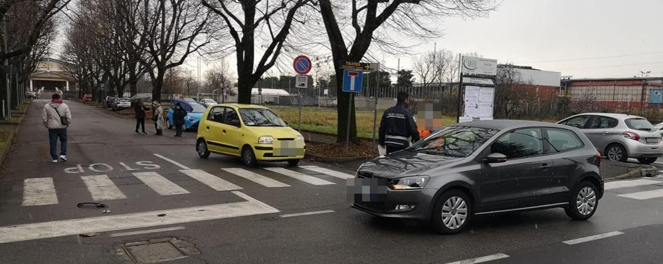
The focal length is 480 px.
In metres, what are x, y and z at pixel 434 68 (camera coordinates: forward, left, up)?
(74.25, -15.84, 9.78)

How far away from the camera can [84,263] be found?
4.86m

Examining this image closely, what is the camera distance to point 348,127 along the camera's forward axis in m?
14.2

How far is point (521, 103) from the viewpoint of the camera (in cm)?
3706

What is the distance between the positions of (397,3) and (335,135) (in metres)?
7.33

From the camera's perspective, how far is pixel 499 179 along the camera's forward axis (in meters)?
6.38

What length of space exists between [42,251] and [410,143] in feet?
19.4

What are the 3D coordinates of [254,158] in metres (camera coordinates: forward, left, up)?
(12.00, 1.90, -0.66)

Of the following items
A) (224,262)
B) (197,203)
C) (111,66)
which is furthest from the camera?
(111,66)

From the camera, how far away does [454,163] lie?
6176 mm

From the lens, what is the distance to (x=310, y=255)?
5.25 m

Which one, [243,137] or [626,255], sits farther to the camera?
[243,137]

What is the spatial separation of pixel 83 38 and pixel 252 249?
122ft

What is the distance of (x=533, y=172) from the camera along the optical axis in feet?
21.8

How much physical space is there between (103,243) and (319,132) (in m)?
15.8

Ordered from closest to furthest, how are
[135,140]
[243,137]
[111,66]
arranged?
[243,137] → [135,140] → [111,66]

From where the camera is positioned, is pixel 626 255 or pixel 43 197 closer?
pixel 626 255

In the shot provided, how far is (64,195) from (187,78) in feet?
242

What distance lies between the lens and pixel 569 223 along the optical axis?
7.06 meters

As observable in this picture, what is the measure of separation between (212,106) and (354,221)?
8340 mm

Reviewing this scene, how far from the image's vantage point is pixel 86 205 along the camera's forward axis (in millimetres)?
7465

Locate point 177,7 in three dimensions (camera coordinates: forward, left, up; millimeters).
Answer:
(32500, 10324, 8340)

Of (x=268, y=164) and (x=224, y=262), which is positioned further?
(x=268, y=164)
